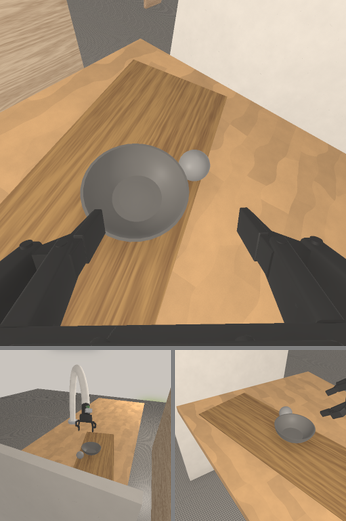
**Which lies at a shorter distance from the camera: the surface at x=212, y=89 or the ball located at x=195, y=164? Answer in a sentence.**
It looks like the ball located at x=195, y=164 is nearer.

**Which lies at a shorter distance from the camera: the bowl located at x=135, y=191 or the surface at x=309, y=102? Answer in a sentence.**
It looks like the bowl located at x=135, y=191 is nearer.

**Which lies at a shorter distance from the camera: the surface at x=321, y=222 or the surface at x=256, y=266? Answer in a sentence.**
It looks like the surface at x=256, y=266 is nearer.

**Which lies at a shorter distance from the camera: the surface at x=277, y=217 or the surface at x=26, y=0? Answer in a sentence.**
It looks like the surface at x=277, y=217 is nearer.

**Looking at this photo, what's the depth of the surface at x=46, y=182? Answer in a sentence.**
That's 8.9in.

